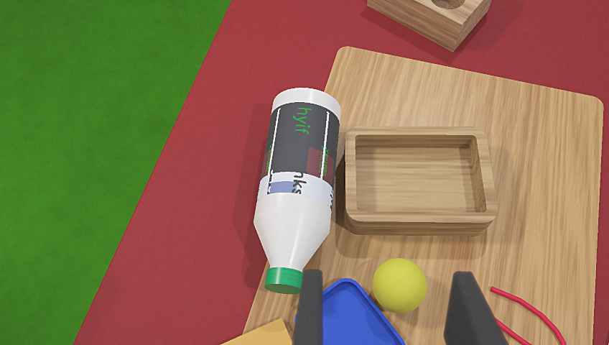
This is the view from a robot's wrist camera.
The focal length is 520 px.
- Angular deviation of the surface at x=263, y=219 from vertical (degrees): 37 deg
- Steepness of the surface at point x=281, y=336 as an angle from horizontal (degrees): 0 deg
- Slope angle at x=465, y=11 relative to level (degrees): 0 deg
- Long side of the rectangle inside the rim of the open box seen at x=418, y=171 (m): 0.107 metres
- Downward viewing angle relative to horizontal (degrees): 63 deg
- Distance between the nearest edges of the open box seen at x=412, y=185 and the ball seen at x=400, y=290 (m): 0.028 metres
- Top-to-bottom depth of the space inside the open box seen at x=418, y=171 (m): 0.023 metres
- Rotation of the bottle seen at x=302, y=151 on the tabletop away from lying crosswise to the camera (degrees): 84 deg
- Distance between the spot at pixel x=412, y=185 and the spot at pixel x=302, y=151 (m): 0.111 metres
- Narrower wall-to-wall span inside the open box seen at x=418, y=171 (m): 0.074 metres
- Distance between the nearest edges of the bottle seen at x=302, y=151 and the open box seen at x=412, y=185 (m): 0.006 metres
